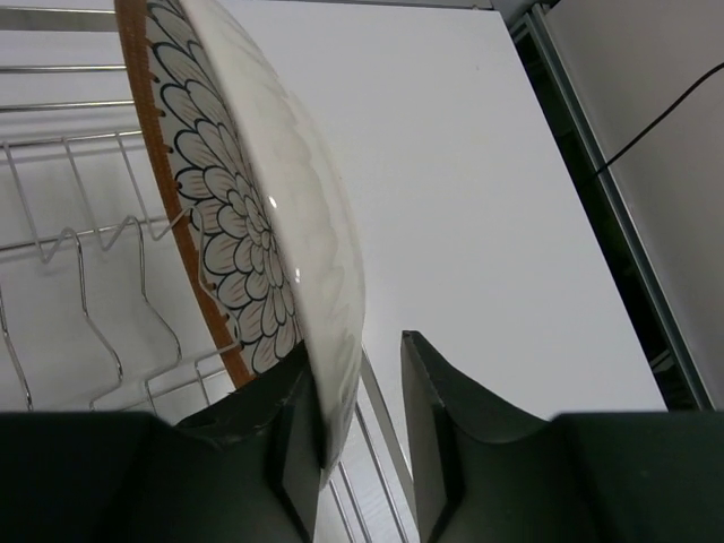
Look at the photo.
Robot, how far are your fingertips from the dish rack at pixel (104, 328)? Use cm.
21.2
